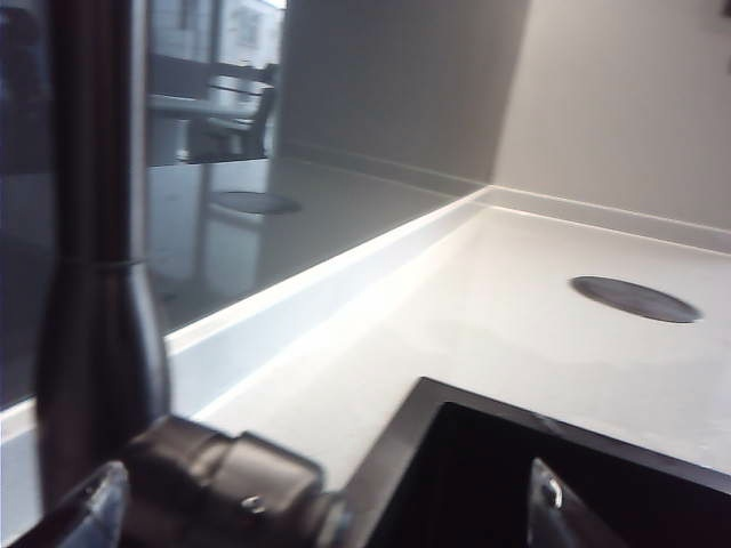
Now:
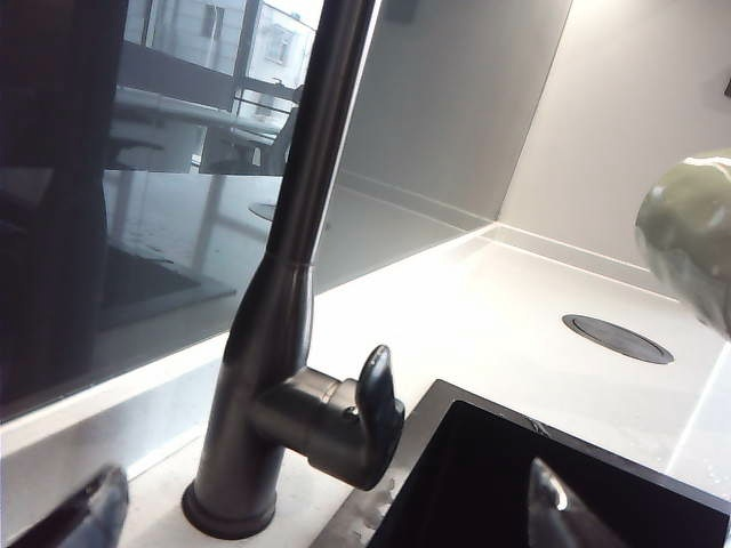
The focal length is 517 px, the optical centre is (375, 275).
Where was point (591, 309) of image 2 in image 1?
[601, 268]
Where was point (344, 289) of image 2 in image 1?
[301, 278]
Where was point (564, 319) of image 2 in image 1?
[572, 282]
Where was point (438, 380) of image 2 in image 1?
[422, 379]
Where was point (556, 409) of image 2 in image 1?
[570, 396]
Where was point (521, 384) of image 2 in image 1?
[525, 368]
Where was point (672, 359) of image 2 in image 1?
[700, 314]
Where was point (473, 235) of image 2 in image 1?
[464, 201]
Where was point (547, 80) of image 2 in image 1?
[531, 22]
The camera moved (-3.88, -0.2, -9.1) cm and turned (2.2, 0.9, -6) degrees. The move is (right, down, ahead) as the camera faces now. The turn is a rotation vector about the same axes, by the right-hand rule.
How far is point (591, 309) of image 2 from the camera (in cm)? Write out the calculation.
Match in image 1: (601, 268)
Lens distortion: small
Without the rotation = (601, 268) rotated by (-2.2, -0.9, 6) degrees = (590, 311)
Parallax in y = 311 - 309 = 2 px, too small to triangulate
Estimated depth ≈ 94.9 cm
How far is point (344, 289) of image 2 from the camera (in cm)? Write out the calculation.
Match in image 1: (301, 278)
Lens distortion: small
Without the rotation = (301, 278) rotated by (-2.2, -0.9, 6) degrees = (292, 290)
Parallax in x = 292 - 344 = -52 px
Pixels from centre = 292 - 375 = -83 px
Depth = (focal length * move right - pixels from centre * move ahead) / parallax = (517 * (-3.88) - (-83) * (-9.1)) / (-52) = (-2005.96 - 755.3) / (-52) = -2761.26 / (-52) = 53.1 cm
